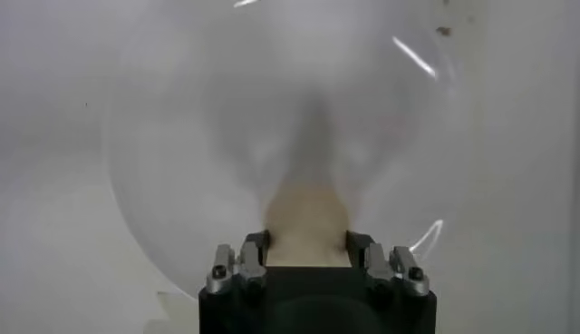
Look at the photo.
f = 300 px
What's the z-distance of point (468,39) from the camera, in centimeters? Roughly 29.2 centimeters.
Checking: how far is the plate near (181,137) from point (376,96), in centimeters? They're about 18.3 centimeters apart.
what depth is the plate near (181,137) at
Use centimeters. Estimated at 26.4 centimeters.
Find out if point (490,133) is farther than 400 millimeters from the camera No.
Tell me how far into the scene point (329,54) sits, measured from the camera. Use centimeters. That's 27.2 centimeters.
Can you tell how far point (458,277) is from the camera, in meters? Looks like 0.302 meters.
